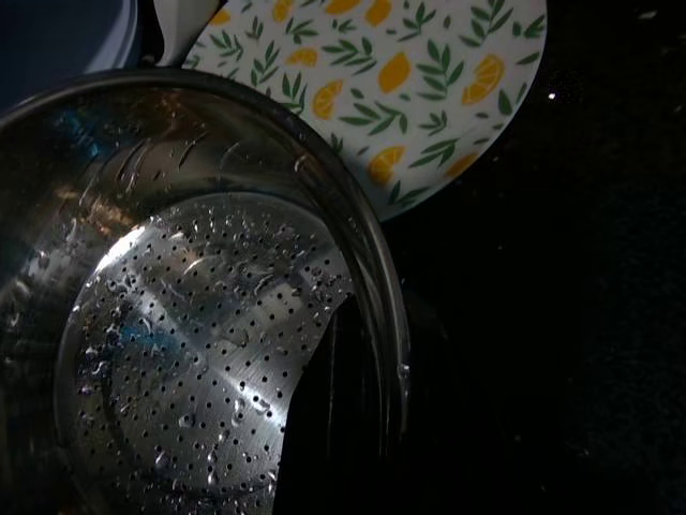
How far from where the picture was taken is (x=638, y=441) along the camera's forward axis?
0.443 feet

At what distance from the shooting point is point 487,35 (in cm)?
21.1

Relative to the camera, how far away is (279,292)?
6.16 inches

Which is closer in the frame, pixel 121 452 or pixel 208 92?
pixel 208 92

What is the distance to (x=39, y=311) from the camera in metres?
0.166

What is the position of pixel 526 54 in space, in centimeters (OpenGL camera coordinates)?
(8.1, 9.1, -19.7)

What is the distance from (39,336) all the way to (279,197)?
0.107 metres

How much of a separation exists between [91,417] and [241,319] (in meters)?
0.071

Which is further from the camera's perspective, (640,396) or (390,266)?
(640,396)

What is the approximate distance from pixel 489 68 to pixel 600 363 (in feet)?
0.450

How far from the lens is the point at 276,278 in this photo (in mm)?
157

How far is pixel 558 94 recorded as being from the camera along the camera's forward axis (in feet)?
0.622

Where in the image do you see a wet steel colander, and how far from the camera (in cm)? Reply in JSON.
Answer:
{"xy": [181, 354], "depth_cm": 16.1}

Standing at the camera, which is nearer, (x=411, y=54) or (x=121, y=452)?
(x=121, y=452)

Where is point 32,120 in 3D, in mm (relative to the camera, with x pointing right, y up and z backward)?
(-85, 37, -118)

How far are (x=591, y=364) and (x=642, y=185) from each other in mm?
70

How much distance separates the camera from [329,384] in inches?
2.84

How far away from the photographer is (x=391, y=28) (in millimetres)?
236
